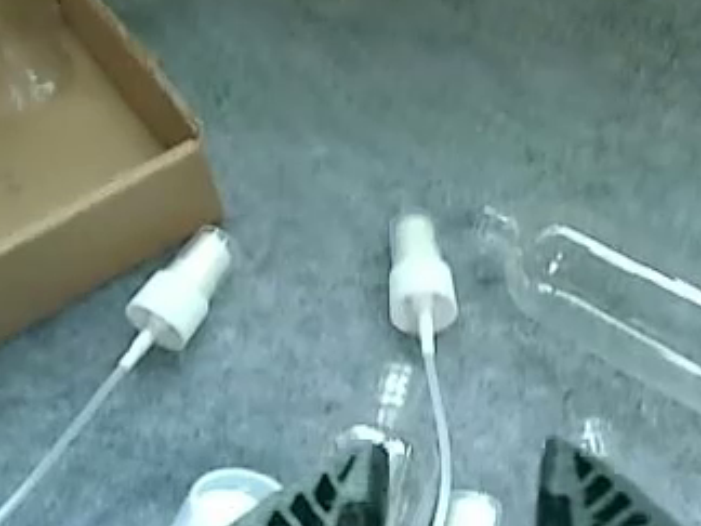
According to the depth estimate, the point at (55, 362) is 13.7in from the camera.
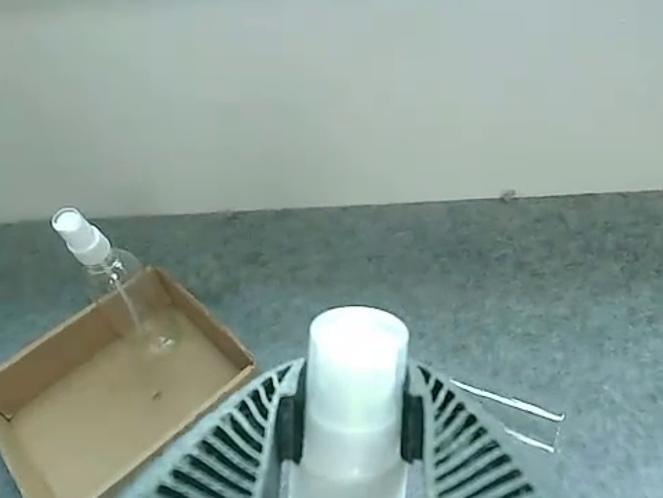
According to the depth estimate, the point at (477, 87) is 18.7in from the camera.
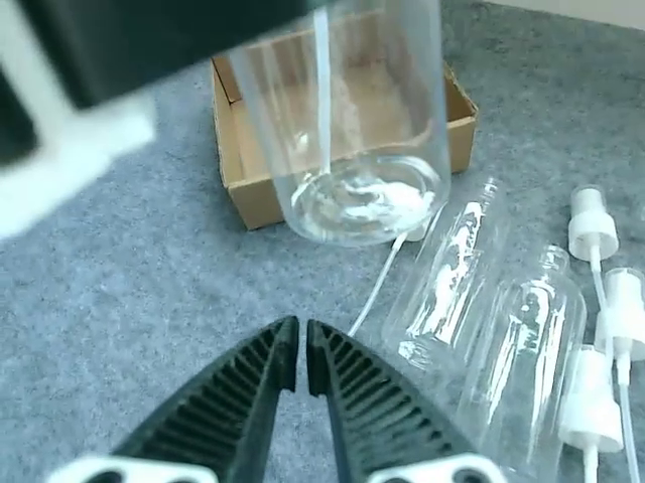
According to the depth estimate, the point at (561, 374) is 8.5in from the camera.
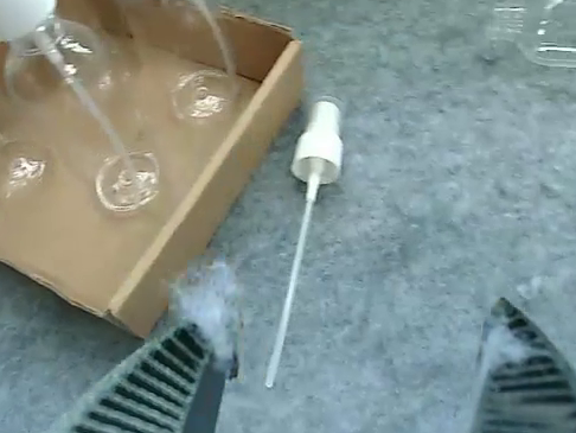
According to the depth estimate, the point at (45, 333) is 9.6in from the camera.
